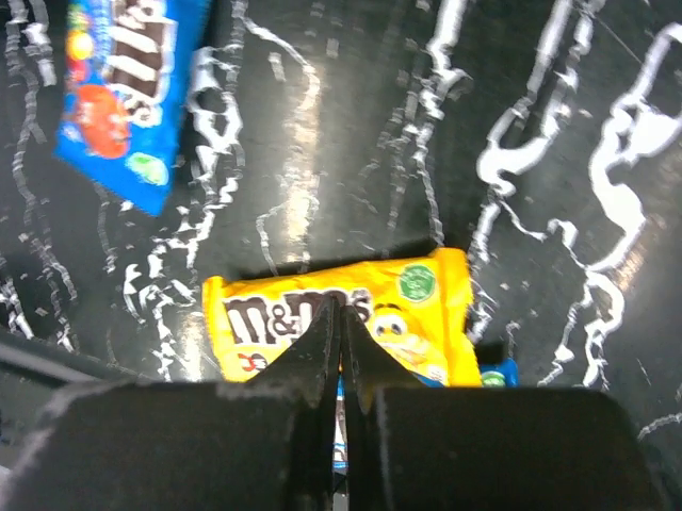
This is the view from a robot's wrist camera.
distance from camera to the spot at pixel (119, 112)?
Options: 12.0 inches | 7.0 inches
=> 7.0 inches
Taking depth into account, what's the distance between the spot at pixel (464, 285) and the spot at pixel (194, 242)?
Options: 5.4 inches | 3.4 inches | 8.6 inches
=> 5.4 inches
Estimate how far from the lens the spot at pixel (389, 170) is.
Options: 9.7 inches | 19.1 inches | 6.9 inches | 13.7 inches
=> 6.9 inches
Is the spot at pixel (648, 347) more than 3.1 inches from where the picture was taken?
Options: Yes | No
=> Yes
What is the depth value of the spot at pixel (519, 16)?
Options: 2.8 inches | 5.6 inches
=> 5.6 inches
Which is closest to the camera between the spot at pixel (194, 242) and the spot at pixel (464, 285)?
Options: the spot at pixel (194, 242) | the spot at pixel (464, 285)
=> the spot at pixel (464, 285)
